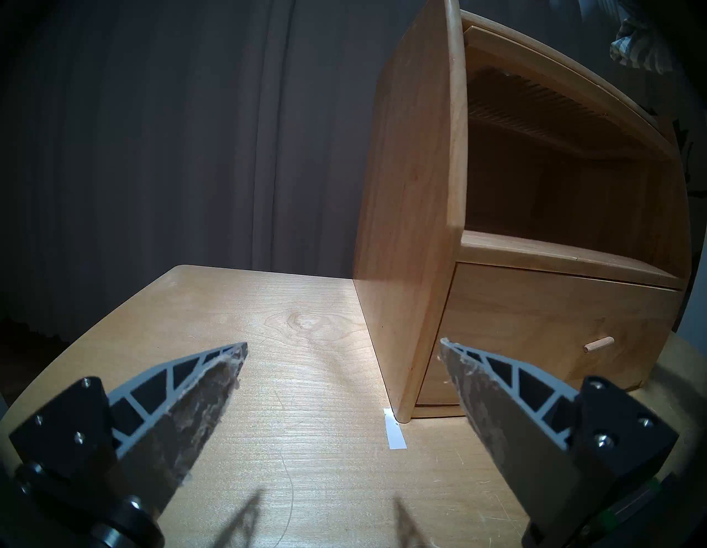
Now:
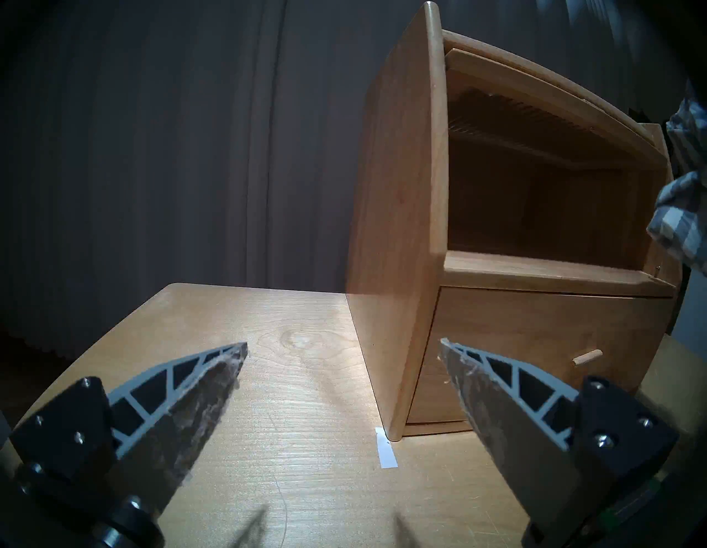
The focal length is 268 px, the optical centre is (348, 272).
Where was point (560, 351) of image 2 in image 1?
[572, 336]
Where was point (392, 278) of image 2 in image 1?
[404, 256]
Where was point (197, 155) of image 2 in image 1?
[204, 139]
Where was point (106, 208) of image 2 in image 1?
[112, 192]
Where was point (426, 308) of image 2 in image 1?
[440, 284]
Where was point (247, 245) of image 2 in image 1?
[253, 230]
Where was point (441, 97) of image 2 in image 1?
[459, 71]
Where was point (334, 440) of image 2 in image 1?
[341, 420]
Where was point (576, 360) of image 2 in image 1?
[588, 347]
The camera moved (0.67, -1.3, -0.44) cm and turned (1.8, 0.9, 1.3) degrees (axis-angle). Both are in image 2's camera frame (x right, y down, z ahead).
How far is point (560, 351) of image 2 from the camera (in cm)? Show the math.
In image 1: (572, 336)
Lens distortion: too large to triangulate
Estimated depth ≈ 23.4 cm
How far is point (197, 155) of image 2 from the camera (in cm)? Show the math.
In image 1: (204, 139)
Lens distortion: too large to triangulate
Estimated depth ≈ 89.3 cm
